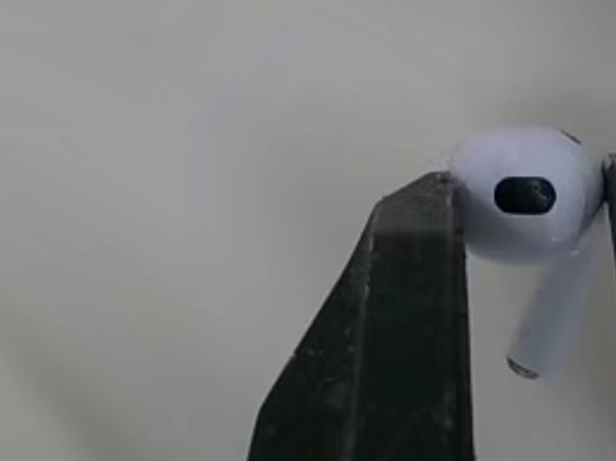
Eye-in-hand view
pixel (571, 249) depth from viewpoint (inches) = 4
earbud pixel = (526, 197)
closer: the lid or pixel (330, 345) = no lid in view
